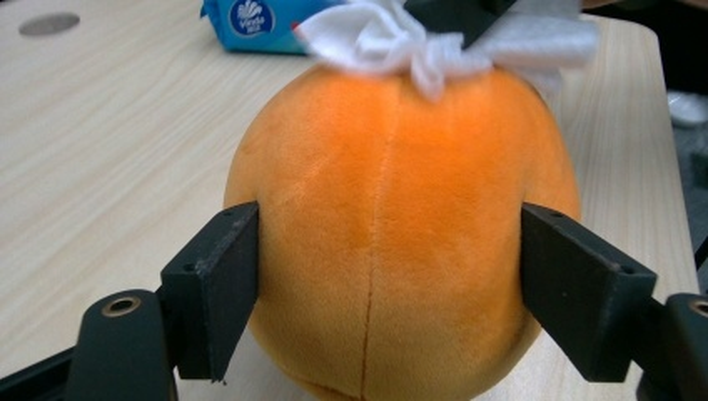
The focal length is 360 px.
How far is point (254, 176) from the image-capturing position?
0.089 m

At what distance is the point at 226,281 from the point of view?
0.228 feet

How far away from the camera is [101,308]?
60mm

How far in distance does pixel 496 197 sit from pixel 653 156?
0.726ft

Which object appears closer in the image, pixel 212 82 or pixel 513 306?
pixel 513 306

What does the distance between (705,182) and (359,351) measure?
1461 millimetres

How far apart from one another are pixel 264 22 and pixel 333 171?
24.6 centimetres

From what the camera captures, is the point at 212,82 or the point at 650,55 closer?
the point at 212,82

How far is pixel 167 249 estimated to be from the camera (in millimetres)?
179

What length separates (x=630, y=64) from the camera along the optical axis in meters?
0.299

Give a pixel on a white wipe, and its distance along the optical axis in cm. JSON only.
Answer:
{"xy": [401, 37], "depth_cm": 8.0}

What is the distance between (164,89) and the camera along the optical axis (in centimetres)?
26.8

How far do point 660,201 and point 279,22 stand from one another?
276mm

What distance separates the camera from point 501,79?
0.103 metres

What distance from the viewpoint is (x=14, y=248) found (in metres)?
0.179

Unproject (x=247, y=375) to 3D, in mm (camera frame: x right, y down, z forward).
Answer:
(-42, 69, 143)

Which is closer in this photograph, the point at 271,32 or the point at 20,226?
the point at 20,226

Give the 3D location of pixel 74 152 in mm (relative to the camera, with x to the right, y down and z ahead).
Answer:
(-174, -30, 224)
